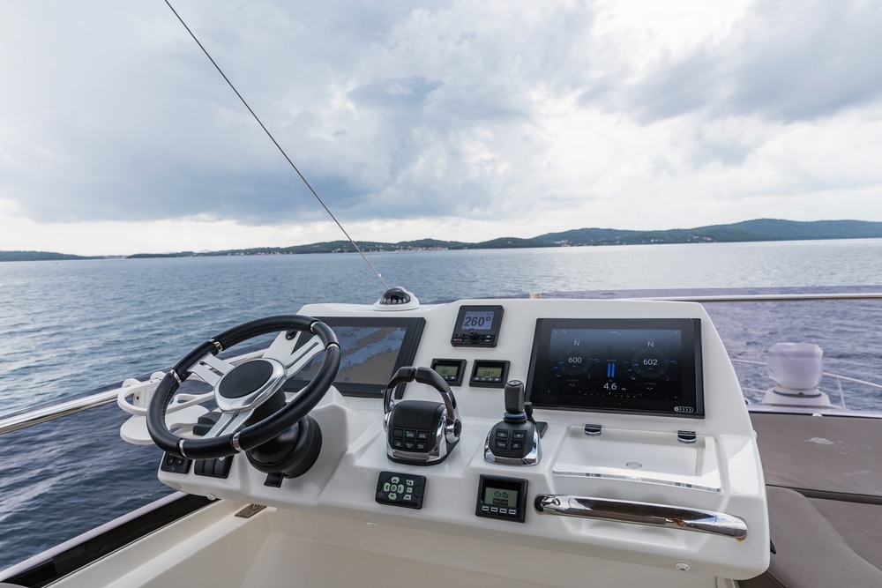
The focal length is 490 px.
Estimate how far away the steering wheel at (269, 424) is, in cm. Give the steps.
Edges: (151, 439), (335, 335)
Actual size ≈ 36.3 cm
Apparent size = sqrt((335 - 151)^2 + (439 - 335)^2) = 211 px
Depth = focal length * actual size / apparent size = 490 * 36.3 / 211 = 84.3 cm
